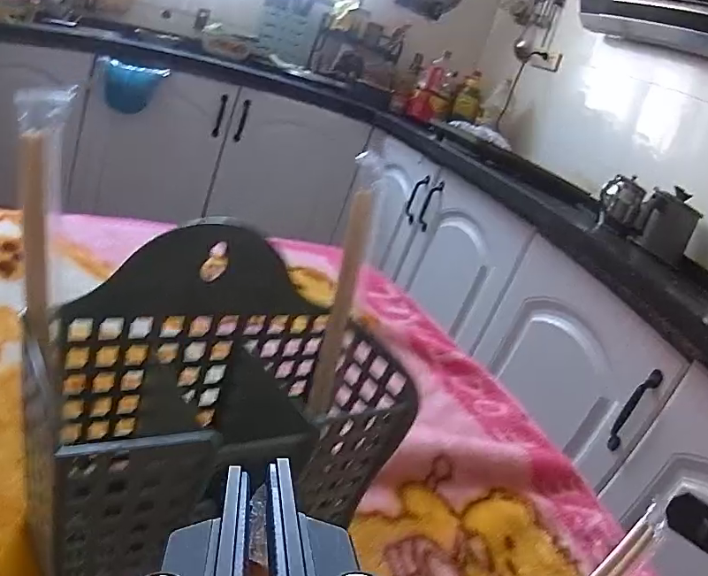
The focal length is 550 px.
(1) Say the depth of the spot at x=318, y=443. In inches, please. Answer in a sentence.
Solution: The spot at x=318, y=443 appears at a camera distance of 9.0 in.
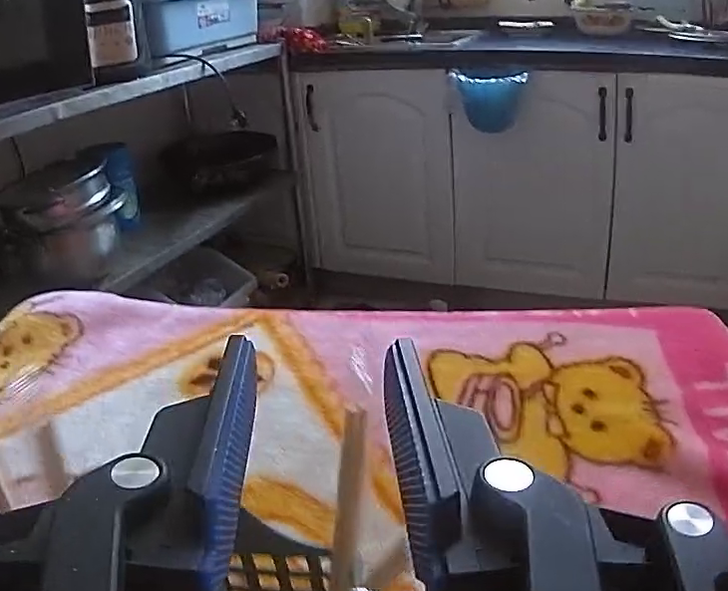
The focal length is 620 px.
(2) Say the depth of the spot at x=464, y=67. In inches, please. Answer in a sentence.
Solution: The spot at x=464, y=67 appears at a camera distance of 53.3 in.
